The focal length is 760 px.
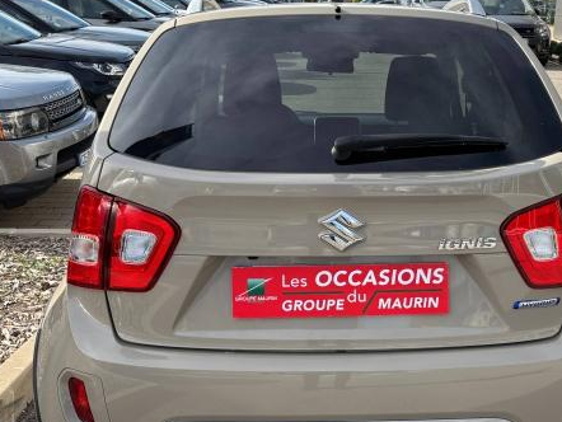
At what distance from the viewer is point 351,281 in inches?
81.6

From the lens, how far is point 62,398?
7.35ft

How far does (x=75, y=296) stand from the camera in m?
2.25

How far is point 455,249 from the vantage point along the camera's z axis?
2043mm

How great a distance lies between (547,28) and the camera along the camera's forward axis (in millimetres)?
19879

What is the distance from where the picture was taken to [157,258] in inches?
82.7

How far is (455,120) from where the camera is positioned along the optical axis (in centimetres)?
226

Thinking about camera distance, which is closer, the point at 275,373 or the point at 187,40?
the point at 275,373

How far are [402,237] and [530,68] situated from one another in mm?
792

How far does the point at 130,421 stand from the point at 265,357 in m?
0.41

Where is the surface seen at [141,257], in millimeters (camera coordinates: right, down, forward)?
(-378, 127, 2118)

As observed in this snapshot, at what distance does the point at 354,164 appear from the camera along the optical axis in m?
2.09

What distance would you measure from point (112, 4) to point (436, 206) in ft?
43.7

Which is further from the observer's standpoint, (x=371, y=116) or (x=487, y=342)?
(x=371, y=116)

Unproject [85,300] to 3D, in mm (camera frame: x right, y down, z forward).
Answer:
(-552, 256, 2218)

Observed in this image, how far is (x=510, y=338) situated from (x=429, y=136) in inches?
24.4

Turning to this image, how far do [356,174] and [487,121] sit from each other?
491 millimetres

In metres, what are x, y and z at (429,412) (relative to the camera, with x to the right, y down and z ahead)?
(0.40, 0.55, 2.03)

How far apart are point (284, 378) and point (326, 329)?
0.17 meters

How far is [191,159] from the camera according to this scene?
7.03 ft

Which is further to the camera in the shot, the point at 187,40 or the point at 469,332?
the point at 187,40
